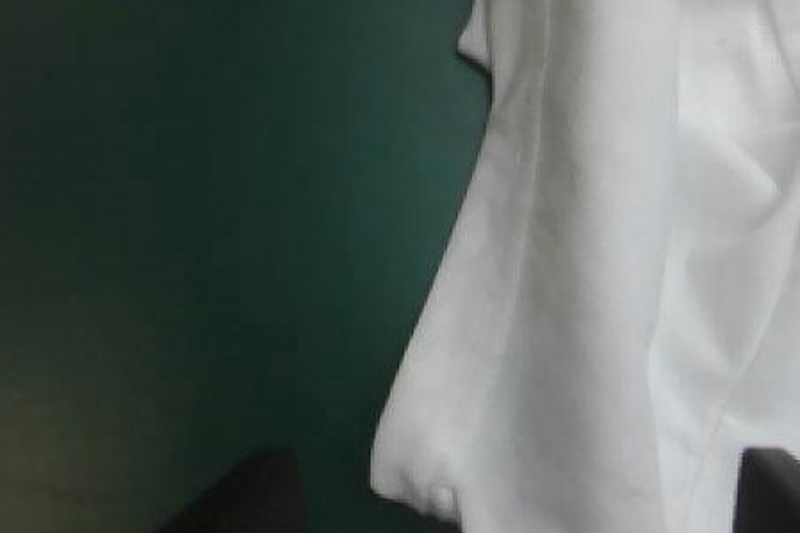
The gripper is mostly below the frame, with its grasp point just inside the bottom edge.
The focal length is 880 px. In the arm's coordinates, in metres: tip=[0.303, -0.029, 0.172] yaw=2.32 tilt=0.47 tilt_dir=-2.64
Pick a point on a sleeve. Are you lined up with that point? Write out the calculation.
Sleeve: pixel (515, 434)
Going straight down, the gripper lands at: (482, 451)
Gap right in the image: about 0.008 m
Gap up in the image: about 0.003 m
Image right, in the arm's axes = (cos(yaw), sin(yaw)) = (cos(2.32), sin(2.32)) = (-0.681, 0.732)
Image up, in the arm's axes = (-sin(yaw), cos(yaw)) = (-0.732, -0.681)
Move = gap right * image right + gap up * image up = 0.008 * (-0.681, 0.732) + 0.003 * (-0.732, -0.681) = (-0.008, 0.004) m
New position = tip + move = (0.303, -0.029) + (-0.008, 0.004) = (0.295, -0.025) m
Length of the move = sqrt((-0.008)^2 + 0.004^2) = 0.009 m
Lined up (within 0.02 m)? 0.009 < 0.02, so yes
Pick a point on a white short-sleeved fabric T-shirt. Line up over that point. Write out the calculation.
White short-sleeved fabric T-shirt: pixel (781, 202)
Going straight down, the gripper lands at: (482, 451)
Gap right in the image: about 0.076 m
Gap up in the image: about 0.058 m
Image right, in the arm's axes = (cos(yaw), sin(yaw)) = (cos(2.32), sin(2.32)) = (-0.681, 0.732)
Image up, in the arm's axes = (-sin(yaw), cos(yaw)) = (-0.732, -0.681)
Move = gap right * image right + gap up * image up = 0.076 * (-0.681, 0.732) + 0.058 * (-0.732, -0.681) = (-0.094, 0.016) m
New position = tip + move = (0.303, -0.029) + (-0.094, 0.016) = (0.209, -0.013) m
Length of the move = sqrt((-0.094)^2 + 0.016^2) = 0.095 m
Lined up before the move (within 0.02 m)? 0.095 >= 0.02, so no
